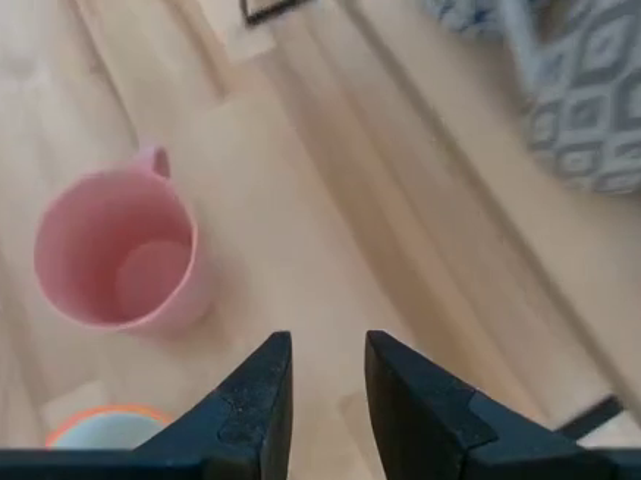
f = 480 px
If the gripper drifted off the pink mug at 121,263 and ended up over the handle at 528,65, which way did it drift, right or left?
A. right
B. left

A

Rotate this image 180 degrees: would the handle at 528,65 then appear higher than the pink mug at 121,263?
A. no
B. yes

A

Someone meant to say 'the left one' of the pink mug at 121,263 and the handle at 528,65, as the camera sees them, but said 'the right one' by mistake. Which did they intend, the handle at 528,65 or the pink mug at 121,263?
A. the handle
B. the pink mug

B

